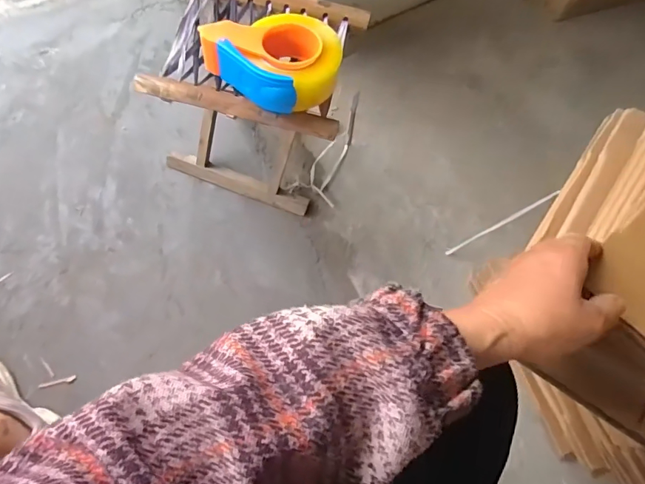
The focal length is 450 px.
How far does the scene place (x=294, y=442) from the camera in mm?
216

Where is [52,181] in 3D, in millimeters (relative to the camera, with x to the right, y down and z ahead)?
(-502, -111, 769)

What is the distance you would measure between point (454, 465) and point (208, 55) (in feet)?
1.698

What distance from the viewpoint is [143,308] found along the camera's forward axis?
27.93 inches

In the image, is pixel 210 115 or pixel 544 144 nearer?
pixel 210 115

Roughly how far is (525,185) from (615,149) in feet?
1.152

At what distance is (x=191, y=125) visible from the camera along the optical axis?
0.853 metres

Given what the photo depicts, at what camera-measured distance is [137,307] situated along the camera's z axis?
70.8cm

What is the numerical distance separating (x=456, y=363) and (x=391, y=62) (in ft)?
2.719

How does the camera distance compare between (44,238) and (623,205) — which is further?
(44,238)

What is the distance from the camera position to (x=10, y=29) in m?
0.856

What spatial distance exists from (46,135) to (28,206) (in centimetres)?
16.2

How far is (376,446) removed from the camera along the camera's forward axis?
0.249m

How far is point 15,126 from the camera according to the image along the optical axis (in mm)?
804

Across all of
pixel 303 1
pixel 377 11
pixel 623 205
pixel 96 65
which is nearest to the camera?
pixel 623 205

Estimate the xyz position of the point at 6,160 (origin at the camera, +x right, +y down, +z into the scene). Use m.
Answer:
(-0.605, -0.156, 0.777)

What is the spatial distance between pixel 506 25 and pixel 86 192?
3.082ft

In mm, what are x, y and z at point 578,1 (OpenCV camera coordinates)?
(520, -496, 980)

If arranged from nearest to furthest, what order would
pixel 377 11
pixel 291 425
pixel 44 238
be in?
pixel 291 425 < pixel 44 238 < pixel 377 11

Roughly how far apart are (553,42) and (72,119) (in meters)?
1.016

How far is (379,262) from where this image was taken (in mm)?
814

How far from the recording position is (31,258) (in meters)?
0.719
